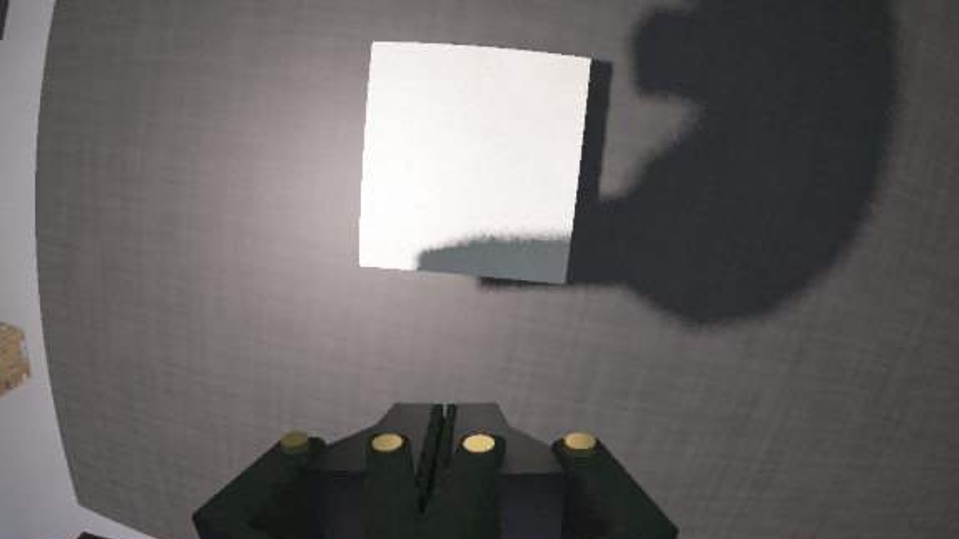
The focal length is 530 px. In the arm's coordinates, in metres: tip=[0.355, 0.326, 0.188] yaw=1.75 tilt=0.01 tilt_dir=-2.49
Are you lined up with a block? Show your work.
Block: pixel (471, 159)
Spot straight below the gripper: (476, 276)
Error right in the image ≈ 0.003 m
Error up in the image ≈ 0.049 m
Image right, in the arm's axes = (cos(yaw), sin(yaw)) = (cos(1.75), sin(1.75)) = (-0.178, 0.984)
Image up, in the arm's axes = (-sin(yaw), cos(yaw)) = (-0.984, -0.178)
Move = error right × image right + error up × image up = 0.003 × (-0.178, 0.984) + 0.049 × (-0.984, -0.178) = (-0.049, -0.006) m
Goal = tip + move = (0.355, 0.326) + (-0.049, -0.006) = (0.306, 0.320) m
Length of the move = √((-0.049)² + (-0.006)²) = 0.049 m
Lined up (within 0.02 m)? 0.049 ≥ 0.02, so no
